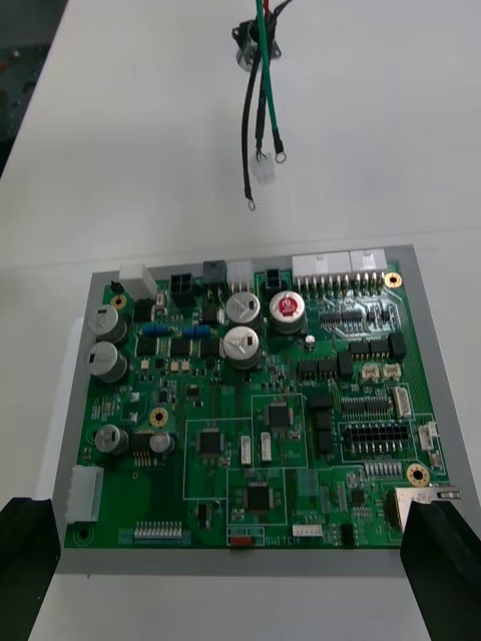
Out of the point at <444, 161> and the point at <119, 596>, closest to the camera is the point at <119, 596>.
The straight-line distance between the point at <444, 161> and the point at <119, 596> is 51 cm.
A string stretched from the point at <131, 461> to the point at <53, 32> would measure 279 cm.
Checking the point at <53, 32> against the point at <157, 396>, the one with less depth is the point at <157, 396>.
